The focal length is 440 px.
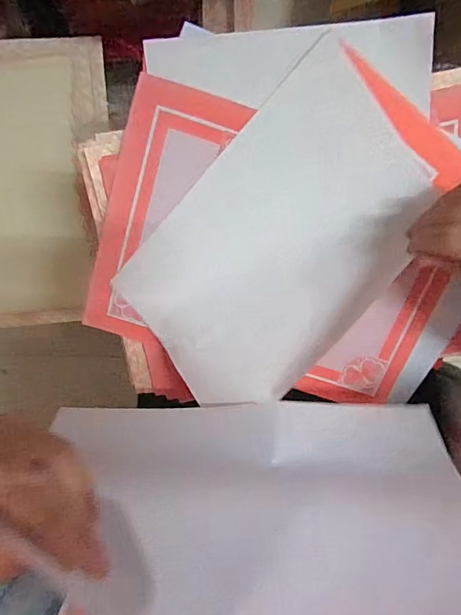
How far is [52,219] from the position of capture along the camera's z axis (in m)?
0.60

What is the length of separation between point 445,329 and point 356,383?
0.09 metres

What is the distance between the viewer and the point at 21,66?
567 mm

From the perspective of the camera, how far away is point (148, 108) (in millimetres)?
340

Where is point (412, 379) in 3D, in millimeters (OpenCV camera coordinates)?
(160, 66, 391)

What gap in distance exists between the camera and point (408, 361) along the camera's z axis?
388 millimetres

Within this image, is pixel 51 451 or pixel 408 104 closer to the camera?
pixel 51 451

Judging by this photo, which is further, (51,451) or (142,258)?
(142,258)

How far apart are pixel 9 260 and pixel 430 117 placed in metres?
0.51

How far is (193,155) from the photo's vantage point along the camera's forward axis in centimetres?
34.9

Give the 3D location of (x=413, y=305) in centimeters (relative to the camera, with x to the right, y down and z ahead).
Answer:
(15.2, 0.1, 37.6)

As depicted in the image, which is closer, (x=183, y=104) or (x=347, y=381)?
(x=183, y=104)

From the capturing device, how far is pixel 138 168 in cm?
35.1

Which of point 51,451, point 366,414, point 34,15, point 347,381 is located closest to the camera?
point 51,451

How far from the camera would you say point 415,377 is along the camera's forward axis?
39.1 cm

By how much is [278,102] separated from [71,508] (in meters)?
0.30

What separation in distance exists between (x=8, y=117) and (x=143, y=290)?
0.37 metres

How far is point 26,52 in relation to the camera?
1.861 ft

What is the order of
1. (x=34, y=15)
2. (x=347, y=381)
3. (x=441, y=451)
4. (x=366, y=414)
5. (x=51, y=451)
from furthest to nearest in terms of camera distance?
(x=34, y=15), (x=347, y=381), (x=366, y=414), (x=441, y=451), (x=51, y=451)

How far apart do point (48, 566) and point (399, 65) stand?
14.40 inches

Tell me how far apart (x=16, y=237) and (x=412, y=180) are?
48.8 centimetres

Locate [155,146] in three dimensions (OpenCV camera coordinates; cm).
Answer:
(-5.8, -11.9, 34.7)

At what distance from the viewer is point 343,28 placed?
0.33 meters
